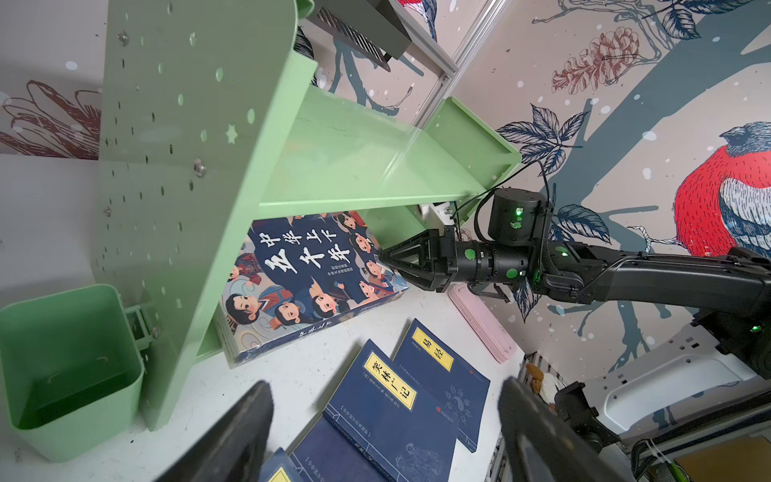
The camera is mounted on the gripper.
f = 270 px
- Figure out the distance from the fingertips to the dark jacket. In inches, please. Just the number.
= Not found.
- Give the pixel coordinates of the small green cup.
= <70, 366>
